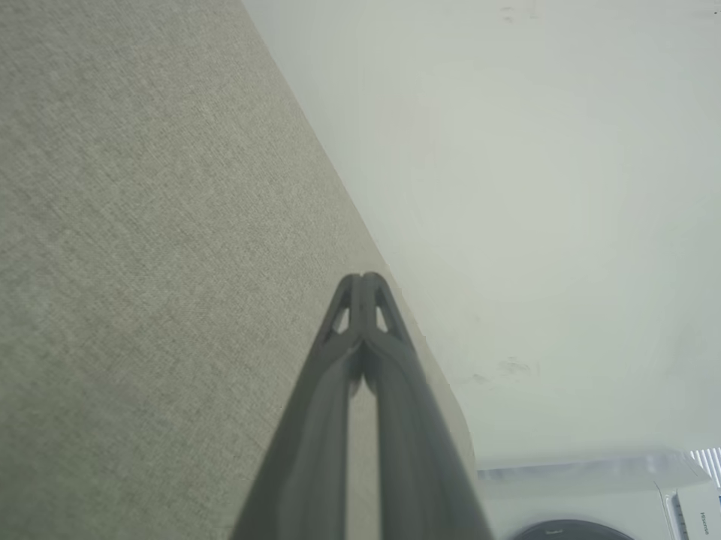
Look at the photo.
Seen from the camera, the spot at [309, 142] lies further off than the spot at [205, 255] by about 162 millimeters.
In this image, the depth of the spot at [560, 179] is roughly 583 millimeters.
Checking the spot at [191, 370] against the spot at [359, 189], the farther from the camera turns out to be the spot at [359, 189].
